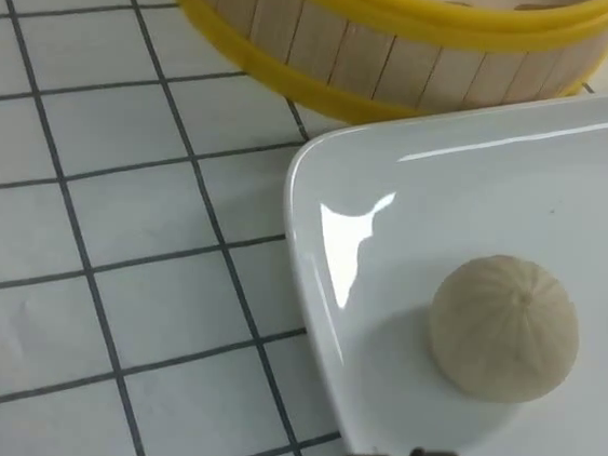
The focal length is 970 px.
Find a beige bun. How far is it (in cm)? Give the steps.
Pixel: (504, 329)
Edge pixels: (427, 328), (578, 328)
Size in the image = 578 - 427 = 151 px
True size ≈ 5.0 cm
Depth = focal length × true size / size in the image = 970 × 5.0 / 151 = 32.1 cm
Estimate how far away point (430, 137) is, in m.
0.385
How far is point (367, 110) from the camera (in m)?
0.394
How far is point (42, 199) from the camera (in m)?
0.342
